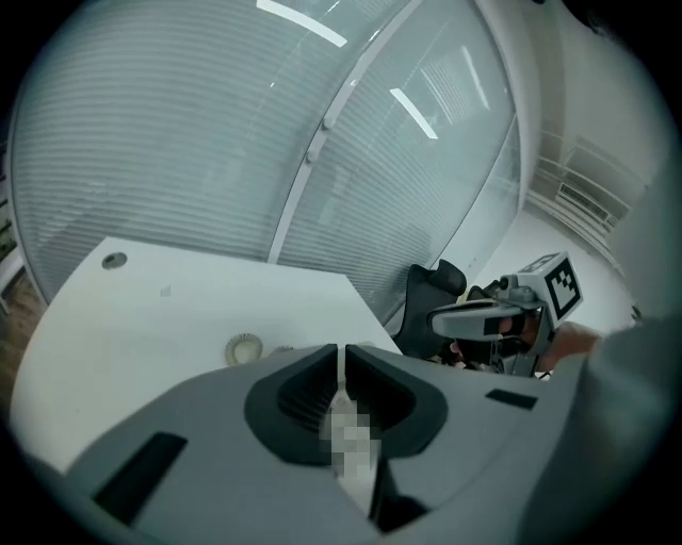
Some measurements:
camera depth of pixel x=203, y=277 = 30.7 centimetres
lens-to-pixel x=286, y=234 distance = 50.8 centimetres
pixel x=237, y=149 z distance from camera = 29.6 centimetres
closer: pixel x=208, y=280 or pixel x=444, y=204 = pixel x=208, y=280
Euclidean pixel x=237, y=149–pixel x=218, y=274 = 31.3 centimetres
